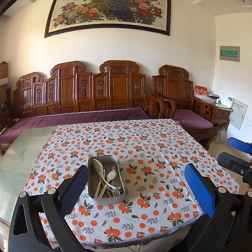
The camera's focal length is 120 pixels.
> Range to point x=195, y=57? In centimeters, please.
149.8 centimeters
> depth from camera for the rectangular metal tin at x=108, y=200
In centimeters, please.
32.6 centimeters
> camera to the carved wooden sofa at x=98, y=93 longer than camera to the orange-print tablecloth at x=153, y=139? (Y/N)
Y
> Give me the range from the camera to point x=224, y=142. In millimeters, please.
1492 millimeters
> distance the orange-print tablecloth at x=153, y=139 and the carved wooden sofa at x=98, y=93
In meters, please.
1.054 meters
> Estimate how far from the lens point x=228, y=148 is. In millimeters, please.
1374 millimeters
